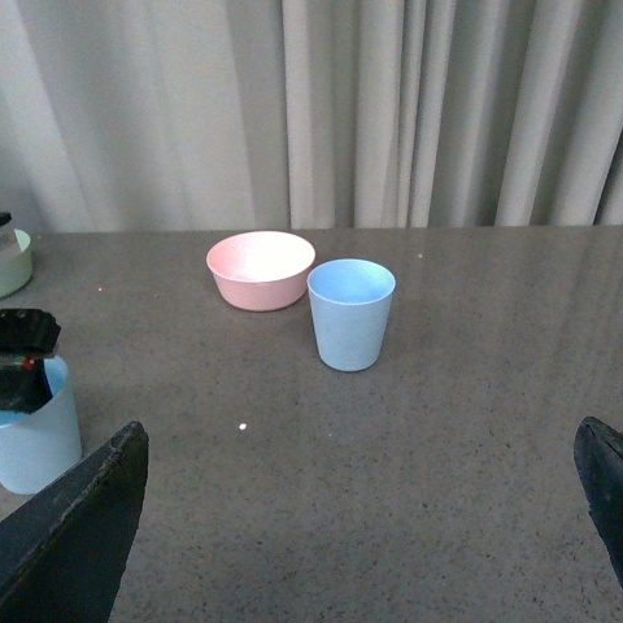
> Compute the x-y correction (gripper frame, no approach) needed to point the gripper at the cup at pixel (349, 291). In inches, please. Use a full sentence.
Aligning the claw with the cup at pixel (349, 291) in the gripper frame takes 0.9 inches right and 6.2 inches down.
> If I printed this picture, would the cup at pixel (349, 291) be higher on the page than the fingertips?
Yes.
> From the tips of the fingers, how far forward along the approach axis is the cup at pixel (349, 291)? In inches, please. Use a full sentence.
The axial distance from the jaws to the cup at pixel (349, 291) is 14.5 inches.
